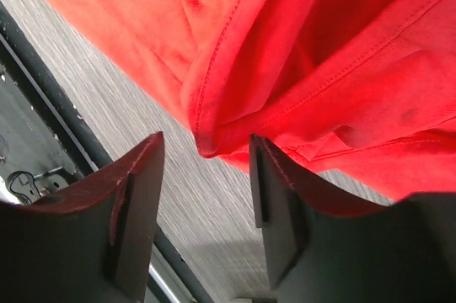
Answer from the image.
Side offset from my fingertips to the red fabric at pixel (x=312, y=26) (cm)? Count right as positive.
4.8
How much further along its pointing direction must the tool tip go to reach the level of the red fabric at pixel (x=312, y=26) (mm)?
43
